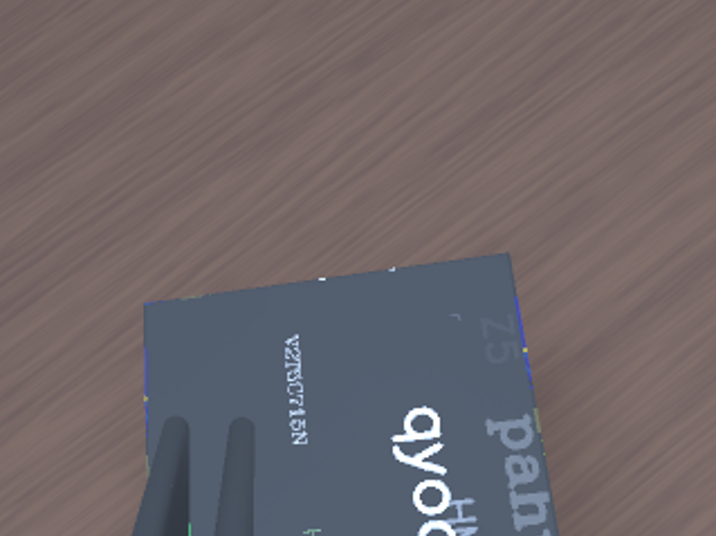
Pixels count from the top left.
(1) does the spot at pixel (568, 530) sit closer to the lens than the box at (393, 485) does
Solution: No
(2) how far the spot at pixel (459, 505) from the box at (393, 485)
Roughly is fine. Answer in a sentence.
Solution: Taking depth into account, the spot at pixel (459, 505) and the box at (393, 485) are 15mm apart.
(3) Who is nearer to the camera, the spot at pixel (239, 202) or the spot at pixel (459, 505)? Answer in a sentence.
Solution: Between the spot at pixel (239, 202) and the spot at pixel (459, 505), the one closer to the camera is the spot at pixel (459, 505).
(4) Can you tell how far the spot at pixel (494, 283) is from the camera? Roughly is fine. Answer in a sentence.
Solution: In camera coordinates, the spot at pixel (494, 283) has a depth of 249mm.
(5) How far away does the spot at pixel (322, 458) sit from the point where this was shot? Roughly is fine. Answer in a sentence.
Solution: The range from the camera to the spot at pixel (322, 458) is 238mm.
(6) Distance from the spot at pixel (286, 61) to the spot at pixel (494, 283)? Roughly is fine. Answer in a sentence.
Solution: The spot at pixel (286, 61) lies at a distance from the spot at pixel (494, 283) of about 146mm.
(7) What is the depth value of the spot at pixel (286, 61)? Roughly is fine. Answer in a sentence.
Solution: The spot at pixel (286, 61) appears at a camera distance of 361mm.
